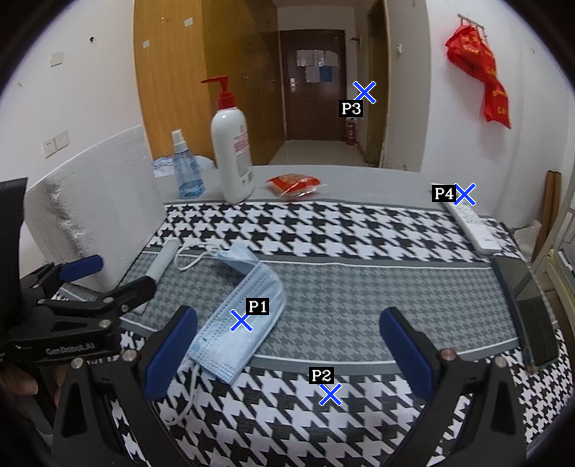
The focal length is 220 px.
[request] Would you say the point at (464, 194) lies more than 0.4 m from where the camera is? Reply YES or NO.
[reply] YES.
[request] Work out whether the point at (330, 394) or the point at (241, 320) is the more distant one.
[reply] The point at (241, 320).
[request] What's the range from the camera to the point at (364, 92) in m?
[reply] 2.25 m.
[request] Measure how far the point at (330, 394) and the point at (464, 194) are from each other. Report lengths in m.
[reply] 1.53 m.
